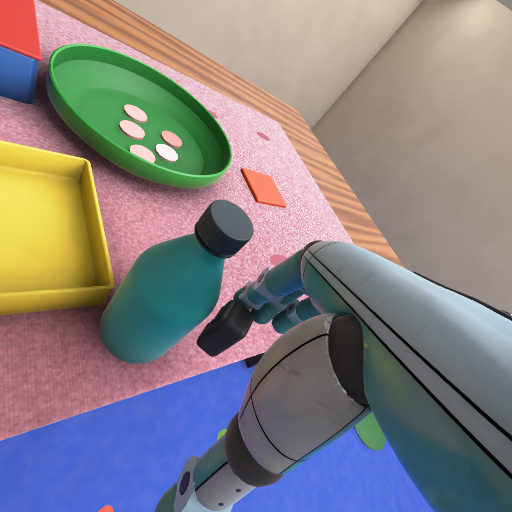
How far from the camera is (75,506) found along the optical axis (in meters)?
0.718

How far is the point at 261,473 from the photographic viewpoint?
0.097 metres

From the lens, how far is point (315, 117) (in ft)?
9.375

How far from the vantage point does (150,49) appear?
636 millimetres

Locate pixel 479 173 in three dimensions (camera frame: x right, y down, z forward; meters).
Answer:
(1.559, -0.576, 1.964)

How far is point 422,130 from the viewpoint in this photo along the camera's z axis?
2220 millimetres

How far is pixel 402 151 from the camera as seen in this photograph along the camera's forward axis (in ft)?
7.629

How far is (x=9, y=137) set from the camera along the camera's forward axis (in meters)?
0.298

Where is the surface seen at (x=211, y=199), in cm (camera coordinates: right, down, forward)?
(-7.2, -9.1, 45.2)

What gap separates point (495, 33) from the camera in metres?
1.906

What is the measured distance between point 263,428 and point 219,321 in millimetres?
119

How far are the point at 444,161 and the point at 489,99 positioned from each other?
0.447 meters

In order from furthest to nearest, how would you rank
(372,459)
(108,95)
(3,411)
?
(372,459) > (108,95) > (3,411)

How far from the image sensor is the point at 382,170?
8.009 feet

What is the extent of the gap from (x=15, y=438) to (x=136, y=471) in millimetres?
330

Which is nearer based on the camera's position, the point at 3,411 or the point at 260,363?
the point at 260,363

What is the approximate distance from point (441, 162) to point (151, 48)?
2.225m

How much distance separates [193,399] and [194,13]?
214.5 centimetres

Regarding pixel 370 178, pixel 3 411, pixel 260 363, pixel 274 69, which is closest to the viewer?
pixel 260 363

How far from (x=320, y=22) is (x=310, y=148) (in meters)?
1.771

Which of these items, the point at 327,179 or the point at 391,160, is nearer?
the point at 327,179

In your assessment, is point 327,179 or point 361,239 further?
point 327,179

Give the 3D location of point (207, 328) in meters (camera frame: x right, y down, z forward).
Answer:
(-0.039, 0.059, 0.227)
